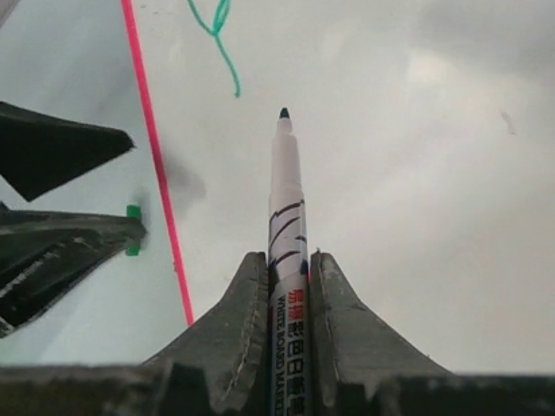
- Can you tell how far point <302, 330> is from the camera? (Unit: cm)
= 9.9
- I'd like the distance from the camera to point <93, 182>. (Unit: cm)
= 52.4
- How far does point <291, 396> lie from the point of view of this shot? (Unit: cm)
= 9.9
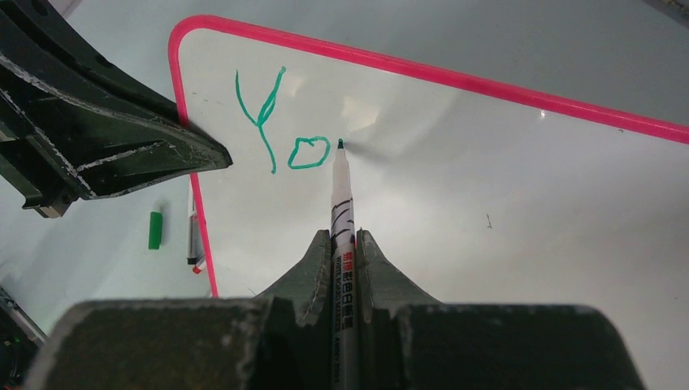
- Can you tell how far point <541, 364> is from the camera? (Unit: cm)
= 3.1
- I'd like the distance from the camera to point <274, 17>. (Unit: cm)
= 41.6
- How far does point <205, 19> lie from the point of view of this shot? (Unit: cm)
= 16.8
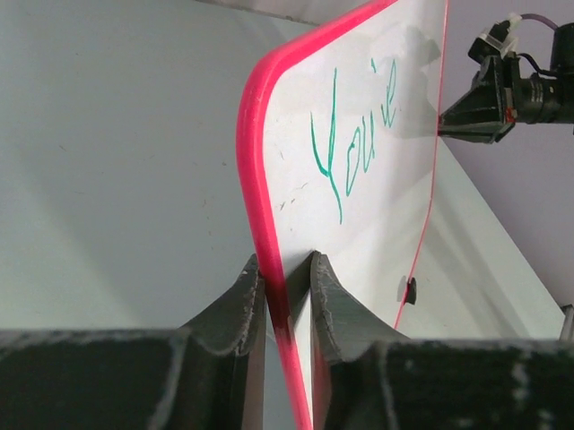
- Can you tell how far point <374, 44> is from the camera? (Unit: cm)
= 18.1
- I'd like the distance from the camera to point <4, 275>. (Unit: cm)
= 23.8
- How far does point <81, 239> lie from the point of view of this shot? (Unit: cm)
= 27.5
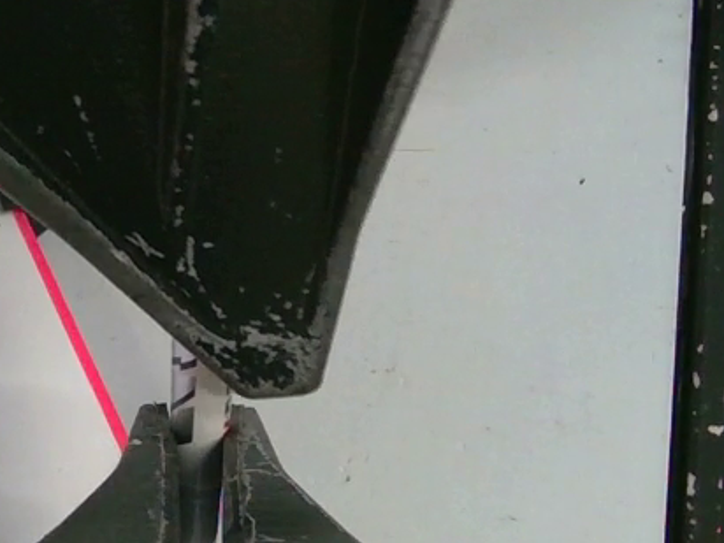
- Can you tell how far point <301, 253> is from the camera? (Unit: cm)
= 9.5
- I'd like the distance from the camera to point <313, 143>. (Unit: cm)
= 8.7
- How far does point <652, 471> lie from the point of view of this shot? (Unit: cm)
= 28.5
